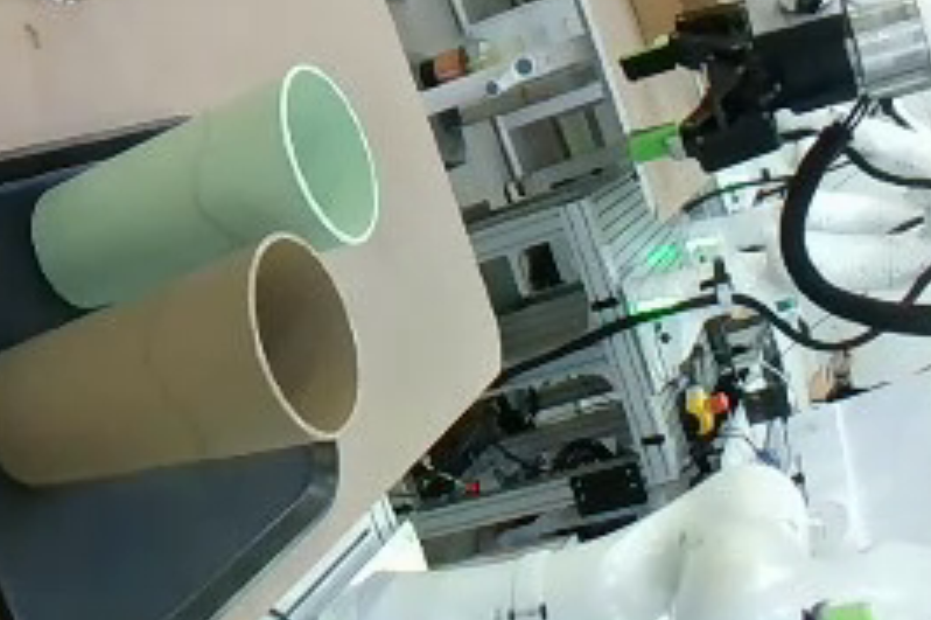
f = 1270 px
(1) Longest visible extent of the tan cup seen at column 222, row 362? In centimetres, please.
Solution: about 16.9 cm
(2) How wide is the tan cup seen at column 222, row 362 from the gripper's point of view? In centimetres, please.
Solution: about 6.9 cm
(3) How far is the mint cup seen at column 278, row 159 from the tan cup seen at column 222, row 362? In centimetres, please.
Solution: about 10.9 cm
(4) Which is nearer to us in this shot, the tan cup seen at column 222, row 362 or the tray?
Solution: the tan cup
